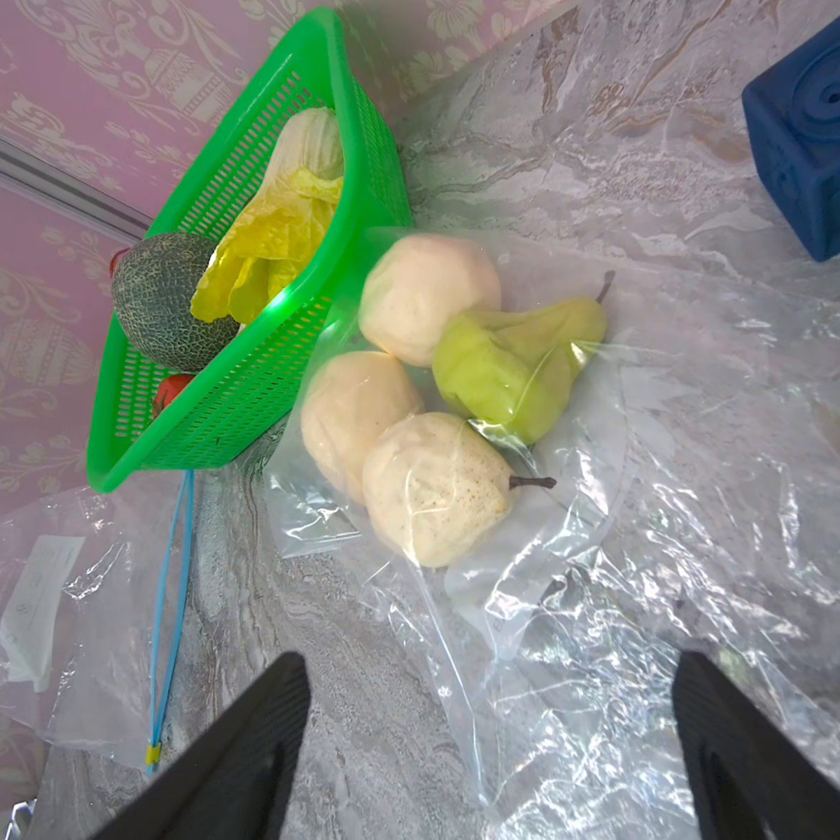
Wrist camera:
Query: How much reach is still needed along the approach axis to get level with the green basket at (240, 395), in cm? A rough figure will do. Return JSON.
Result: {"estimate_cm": 26}
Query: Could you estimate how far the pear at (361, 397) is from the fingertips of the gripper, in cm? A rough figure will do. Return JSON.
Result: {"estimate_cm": 19}
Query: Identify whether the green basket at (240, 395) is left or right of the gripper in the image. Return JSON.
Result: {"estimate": "left"}
